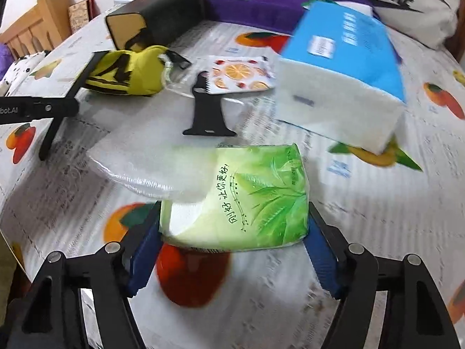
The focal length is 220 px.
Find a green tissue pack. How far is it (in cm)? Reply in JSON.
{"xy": [258, 201], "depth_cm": 9.7}
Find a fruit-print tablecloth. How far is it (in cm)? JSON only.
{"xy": [389, 226], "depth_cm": 10.8}
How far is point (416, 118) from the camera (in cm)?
16.0
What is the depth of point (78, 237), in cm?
11.2
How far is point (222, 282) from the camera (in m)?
0.100
